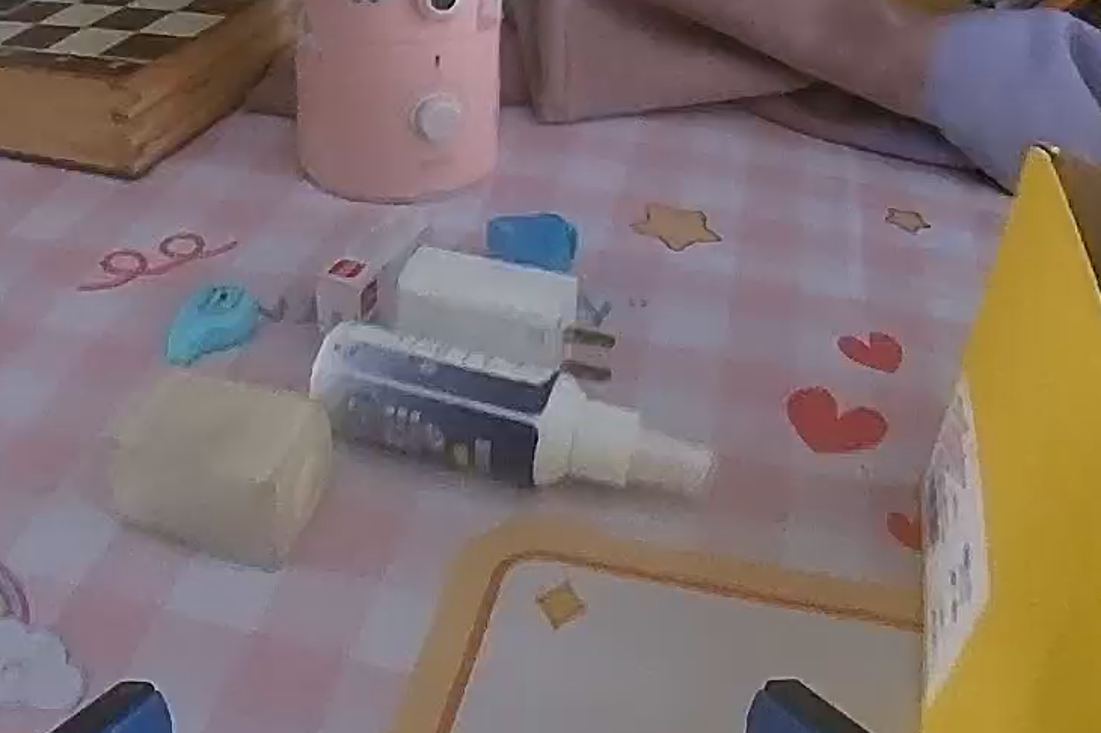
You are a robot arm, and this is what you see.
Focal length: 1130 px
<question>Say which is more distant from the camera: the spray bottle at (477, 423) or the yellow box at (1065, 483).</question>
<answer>the spray bottle</answer>
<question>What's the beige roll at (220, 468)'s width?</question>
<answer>approximately 62 mm</answer>
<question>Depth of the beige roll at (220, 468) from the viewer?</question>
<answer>approximately 304 mm</answer>
